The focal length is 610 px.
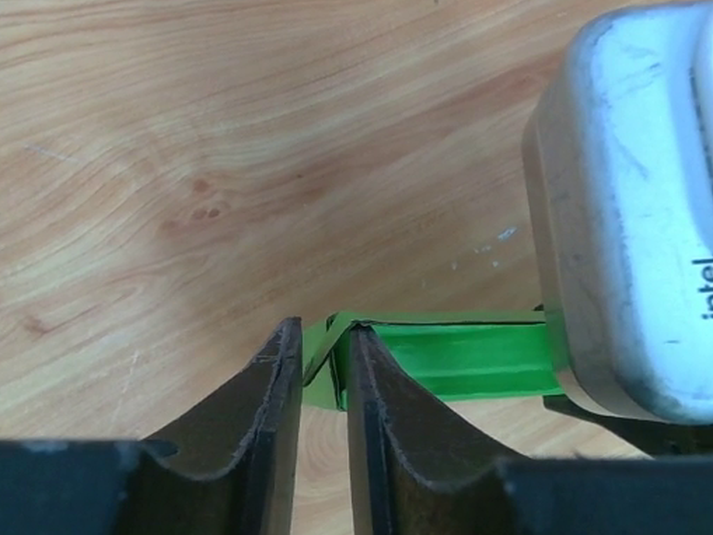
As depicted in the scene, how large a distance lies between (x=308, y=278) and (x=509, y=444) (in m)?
0.11

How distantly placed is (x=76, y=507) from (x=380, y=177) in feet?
0.72

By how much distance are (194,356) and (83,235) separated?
0.197ft

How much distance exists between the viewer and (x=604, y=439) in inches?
10.40

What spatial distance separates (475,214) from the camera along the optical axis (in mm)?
252

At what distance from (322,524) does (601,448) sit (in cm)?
12.4

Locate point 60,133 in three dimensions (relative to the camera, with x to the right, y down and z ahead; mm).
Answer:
(-108, -49, 215)

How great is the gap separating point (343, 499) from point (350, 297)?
79 millimetres

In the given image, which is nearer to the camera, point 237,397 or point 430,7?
point 237,397

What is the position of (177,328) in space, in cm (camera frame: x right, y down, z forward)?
(-6.7, 2.3, 22.4)

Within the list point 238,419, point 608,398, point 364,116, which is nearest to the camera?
point 608,398

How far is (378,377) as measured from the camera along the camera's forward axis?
4.16 inches

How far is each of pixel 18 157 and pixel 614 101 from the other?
213 millimetres

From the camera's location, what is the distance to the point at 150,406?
0.725 ft

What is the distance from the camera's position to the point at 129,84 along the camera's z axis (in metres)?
0.22

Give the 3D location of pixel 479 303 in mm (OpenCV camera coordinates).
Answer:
(50, 15, 252)

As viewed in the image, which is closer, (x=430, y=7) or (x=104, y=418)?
(x=104, y=418)

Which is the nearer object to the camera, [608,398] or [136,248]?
[608,398]

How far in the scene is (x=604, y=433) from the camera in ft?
0.87

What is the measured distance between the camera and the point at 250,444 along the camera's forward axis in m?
0.07

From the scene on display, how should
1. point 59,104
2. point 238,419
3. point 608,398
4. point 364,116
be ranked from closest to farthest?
point 608,398 < point 238,419 < point 59,104 < point 364,116

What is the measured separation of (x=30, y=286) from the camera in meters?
0.21

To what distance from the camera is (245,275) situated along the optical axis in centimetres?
23.0
